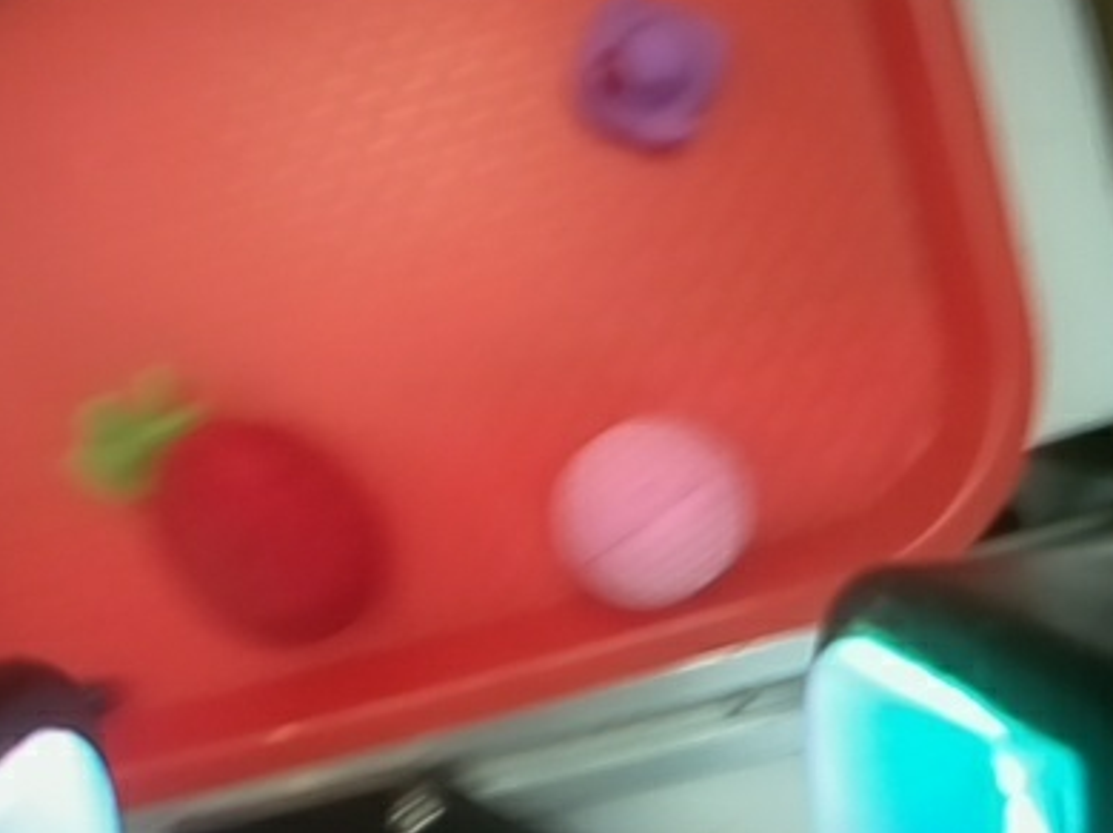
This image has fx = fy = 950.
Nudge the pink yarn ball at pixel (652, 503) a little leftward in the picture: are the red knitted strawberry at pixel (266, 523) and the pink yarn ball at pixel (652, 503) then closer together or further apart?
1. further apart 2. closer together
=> 2. closer together
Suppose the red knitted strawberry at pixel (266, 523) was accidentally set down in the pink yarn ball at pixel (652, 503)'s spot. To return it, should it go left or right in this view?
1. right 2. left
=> 2. left
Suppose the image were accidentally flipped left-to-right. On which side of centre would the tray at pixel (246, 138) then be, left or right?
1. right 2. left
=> 1. right
